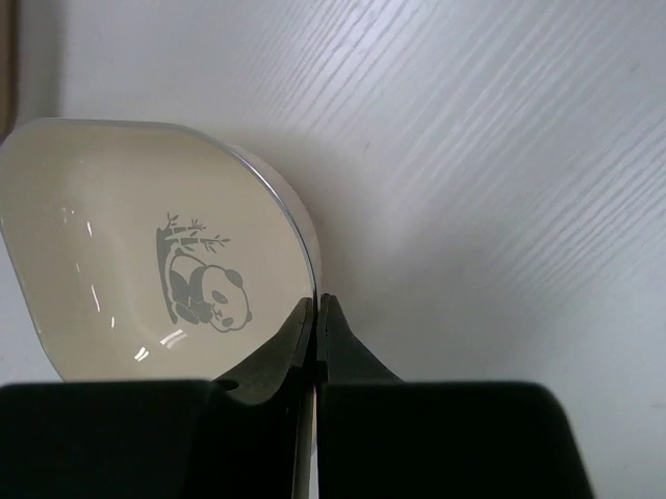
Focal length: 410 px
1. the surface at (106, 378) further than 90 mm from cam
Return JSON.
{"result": true}
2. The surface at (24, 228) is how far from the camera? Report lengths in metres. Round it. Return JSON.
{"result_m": 0.17}
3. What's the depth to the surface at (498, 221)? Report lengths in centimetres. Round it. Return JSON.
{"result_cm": 15}
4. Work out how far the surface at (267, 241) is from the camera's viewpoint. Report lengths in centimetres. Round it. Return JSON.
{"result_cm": 17}
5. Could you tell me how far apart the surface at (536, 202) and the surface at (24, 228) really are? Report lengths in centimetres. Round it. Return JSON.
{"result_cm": 21}
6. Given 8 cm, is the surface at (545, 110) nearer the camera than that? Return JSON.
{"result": false}
